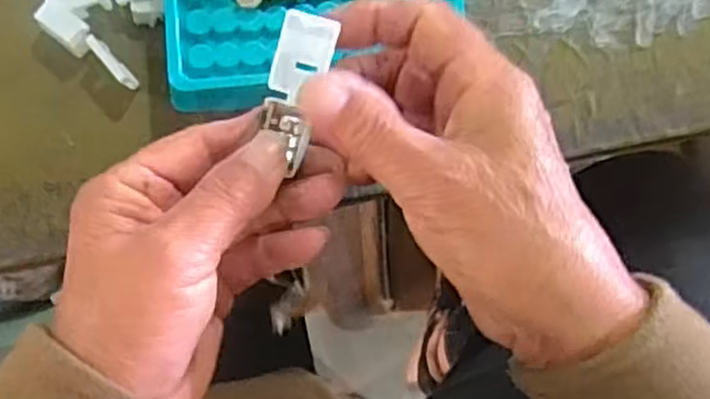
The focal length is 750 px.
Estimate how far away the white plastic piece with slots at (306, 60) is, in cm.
25.8
